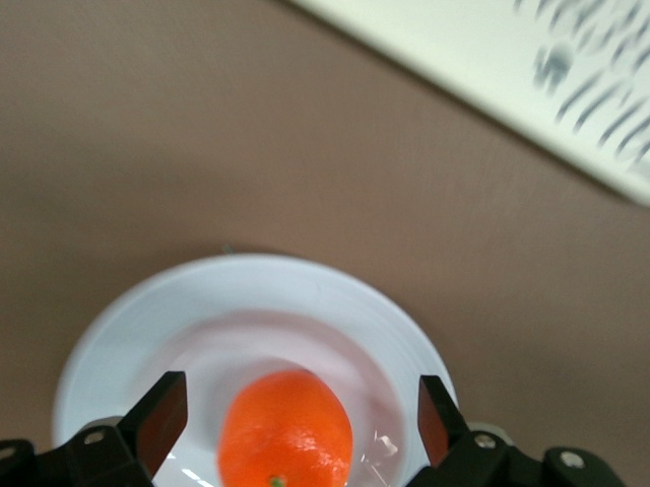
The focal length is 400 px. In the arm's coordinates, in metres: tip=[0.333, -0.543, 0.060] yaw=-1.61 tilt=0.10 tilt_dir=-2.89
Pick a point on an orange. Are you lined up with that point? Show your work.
Orange: at (287, 430)
Where the gripper would land: (306, 341)
Gap right in the image ≈ -0.008 m
Gap up in the image ≈ -0.025 m
Image right, in the arm's axes = (cos(yaw), sin(yaw)) = (cos(-1.61), sin(-1.61)) = (-0.039, -0.999)
Image up, in the arm's axes = (-sin(yaw), cos(yaw)) = (0.999, -0.039)
Move = gap right × image right + gap up × image up = -0.008 × (-0.039, -0.999) + (-0.025) × (0.999, -0.039) = (-0.025, 0.009) m
Target = tip + move = (0.333, -0.543) + (-0.025, 0.009) = (0.308, -0.534) m
Distance to move = √((-0.025)² + 0.009²) = 0.027 m
Lined up (within 0.02 m)? 0.027 ≥ 0.02, so no
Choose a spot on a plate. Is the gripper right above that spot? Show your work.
Plate: at (229, 320)
Where the gripper would land: (306, 341)
Gap right in the image ≈ -0.044 m
Gap up in the image ≈ 0.012 m
Image right, in the arm's axes = (cos(yaw), sin(yaw)) = (cos(-1.61), sin(-1.61)) = (-0.039, -0.999)
Image up, in the arm's axes = (-sin(yaw), cos(yaw)) = (0.999, -0.039)
Move = gap right × image right + gap up × image up = -0.044 × (-0.039, -0.999) + 0.012 × (0.999, -0.039) = (0.014, 0.043) m
Target = tip + move = (0.333, -0.543) + (0.014, 0.043) = (0.347, -0.500) m
Distance to move = √(0.014² + 0.043²) = 0.045 m
Lined up (within 0.02 m)? 0.045 ≥ 0.02, so no
